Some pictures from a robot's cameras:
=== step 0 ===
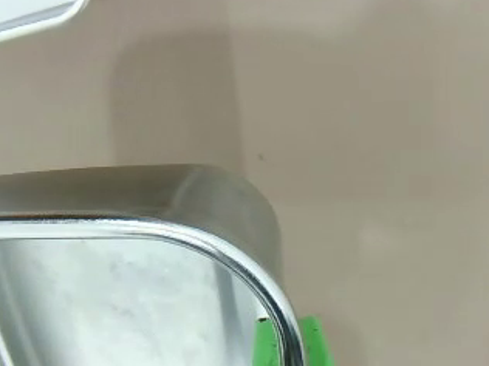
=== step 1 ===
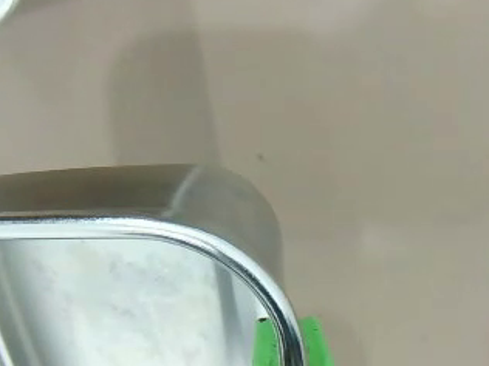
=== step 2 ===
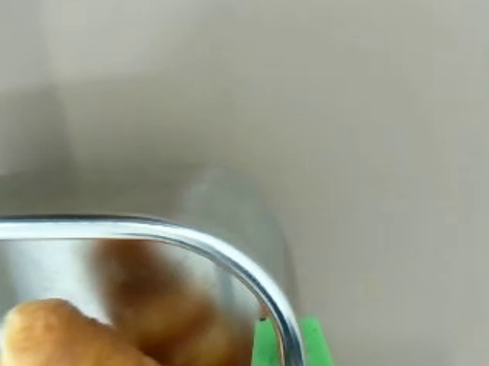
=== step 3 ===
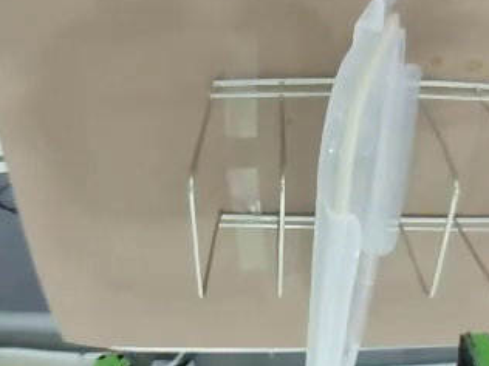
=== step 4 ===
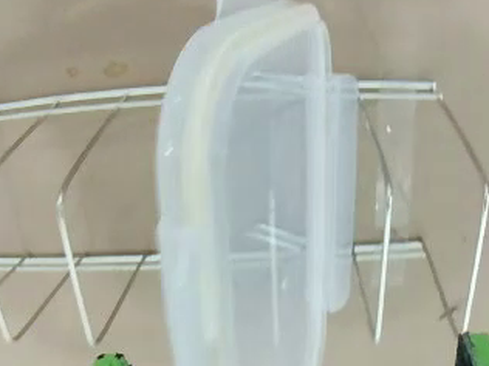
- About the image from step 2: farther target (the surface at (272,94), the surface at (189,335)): the surface at (189,335)
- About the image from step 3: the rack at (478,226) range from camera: 34.1 centimetres
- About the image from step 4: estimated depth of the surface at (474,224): 28.2 centimetres
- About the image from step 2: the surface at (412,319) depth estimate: 18.9 centimetres
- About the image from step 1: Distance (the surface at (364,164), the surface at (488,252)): 8.2 centimetres
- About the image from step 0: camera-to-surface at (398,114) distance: 27.2 centimetres
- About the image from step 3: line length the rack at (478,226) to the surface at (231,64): 18.7 centimetres
